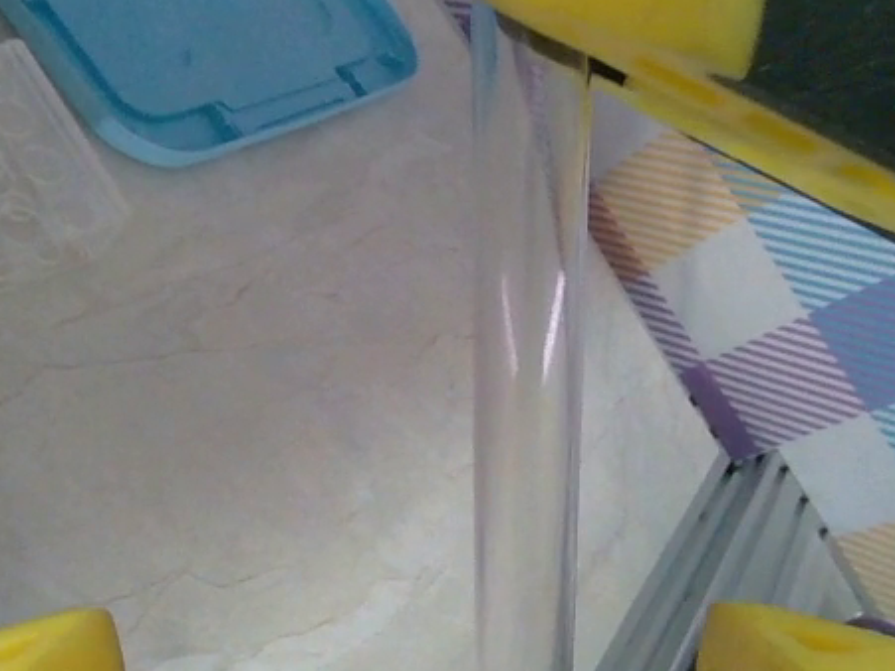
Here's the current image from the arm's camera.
Q: To have a horizontal scan of the image reach the lid located at (157, 12) before the cylinder located at (530, 431), should it begin at the right or left edge?
A: left
Q: Name the side of the lid located at (157, 12) where the cylinder located at (530, 431) is, right or left.
A: right
Q: If the true camera distance of the lid located at (157, 12) were mistakenly recorded as the distance of the cylinder located at (530, 431), would the recorded value for the cylinder located at (530, 431) be too low or too high?
A: too high
Q: Would the lid located at (157, 12) lead if the lid located at (157, 12) and the cylinder located at (530, 431) got reeled in toward the camera together?
A: no
